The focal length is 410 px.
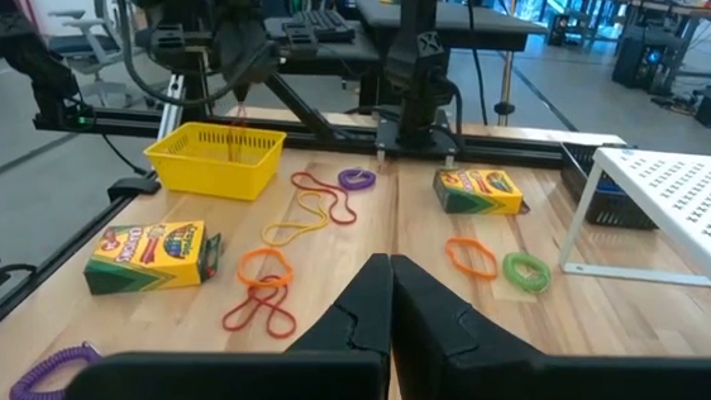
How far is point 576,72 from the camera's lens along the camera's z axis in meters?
4.538

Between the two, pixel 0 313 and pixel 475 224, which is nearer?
pixel 0 313

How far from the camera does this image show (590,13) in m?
4.584

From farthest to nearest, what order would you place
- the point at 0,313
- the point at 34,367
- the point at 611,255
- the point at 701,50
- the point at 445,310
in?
the point at 701,50
the point at 611,255
the point at 0,313
the point at 34,367
the point at 445,310

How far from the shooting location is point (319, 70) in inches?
41.12

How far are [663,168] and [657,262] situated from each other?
16.9cm

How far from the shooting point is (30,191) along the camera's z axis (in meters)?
2.054

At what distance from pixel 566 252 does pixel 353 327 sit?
42.3 centimetres

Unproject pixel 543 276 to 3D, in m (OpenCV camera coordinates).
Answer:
(0.192, 0.078, 0.417)

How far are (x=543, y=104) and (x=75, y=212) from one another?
345.7 centimetres

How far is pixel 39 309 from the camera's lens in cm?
35.7

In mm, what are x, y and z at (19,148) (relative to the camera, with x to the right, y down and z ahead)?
(-2039, -311, 2467)

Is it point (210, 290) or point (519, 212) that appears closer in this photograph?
point (210, 290)

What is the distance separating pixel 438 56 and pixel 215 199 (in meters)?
0.364

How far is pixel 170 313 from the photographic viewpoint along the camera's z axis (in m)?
0.360

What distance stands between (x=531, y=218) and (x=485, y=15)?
87.3 centimetres

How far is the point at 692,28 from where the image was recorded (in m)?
3.561

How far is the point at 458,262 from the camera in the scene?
1.437 feet

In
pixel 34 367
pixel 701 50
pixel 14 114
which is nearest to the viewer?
pixel 34 367

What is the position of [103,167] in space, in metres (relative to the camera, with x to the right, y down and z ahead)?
(-1.435, -0.183, 2.318)

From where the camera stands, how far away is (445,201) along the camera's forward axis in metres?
0.521

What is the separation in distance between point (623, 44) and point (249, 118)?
14.746ft

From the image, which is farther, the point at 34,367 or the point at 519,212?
the point at 519,212
